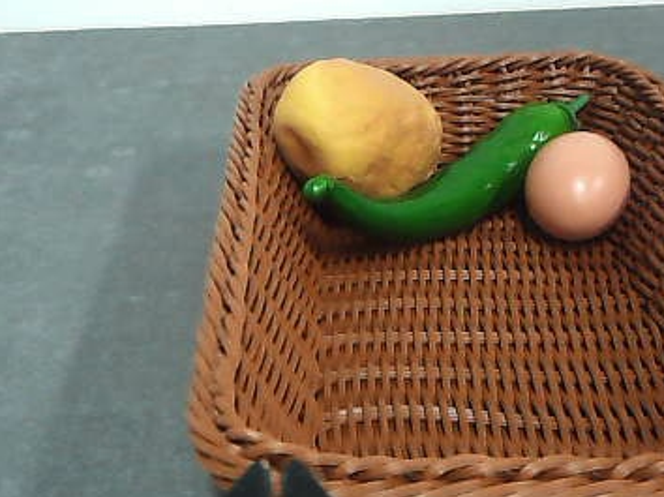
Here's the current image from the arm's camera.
Report the depth value at the spot at (x=434, y=383).
around 30.7 cm
Which has the lower depth value, the spot at (x=638, y=212) or the spot at (x=92, y=45)?
the spot at (x=638, y=212)
Which has the larger depth value, the spot at (x=141, y=122) or the spot at (x=434, y=342)?
the spot at (x=141, y=122)
What is the distance between the camera and the spot at (x=192, y=327)?
around 34.9 cm
